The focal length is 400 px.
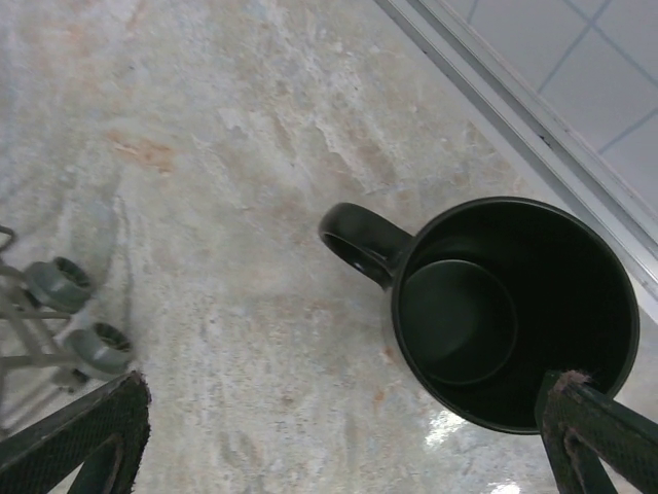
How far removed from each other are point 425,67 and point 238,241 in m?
0.168

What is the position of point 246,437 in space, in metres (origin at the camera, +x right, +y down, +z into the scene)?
(-0.048, 0.105, 0.221)

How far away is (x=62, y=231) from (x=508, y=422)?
0.270 metres

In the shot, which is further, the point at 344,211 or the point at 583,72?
the point at 583,72

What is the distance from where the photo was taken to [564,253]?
158 millimetres

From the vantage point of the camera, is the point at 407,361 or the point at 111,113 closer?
the point at 407,361

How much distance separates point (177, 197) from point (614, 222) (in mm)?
268

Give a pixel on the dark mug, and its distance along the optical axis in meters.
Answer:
(514, 309), 0.218 meters

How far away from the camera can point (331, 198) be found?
0.248 meters

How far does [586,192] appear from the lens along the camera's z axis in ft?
0.800

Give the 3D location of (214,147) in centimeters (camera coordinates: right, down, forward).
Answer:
(-7.7, -6.5, 26.0)

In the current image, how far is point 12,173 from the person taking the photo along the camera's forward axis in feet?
0.870

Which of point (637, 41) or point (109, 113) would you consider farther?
point (109, 113)

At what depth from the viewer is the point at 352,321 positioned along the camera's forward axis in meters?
0.232

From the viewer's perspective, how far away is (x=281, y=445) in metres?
0.219

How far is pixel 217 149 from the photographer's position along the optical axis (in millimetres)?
260

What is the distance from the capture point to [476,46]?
0.939 feet

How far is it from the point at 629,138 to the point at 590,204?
5.0 centimetres
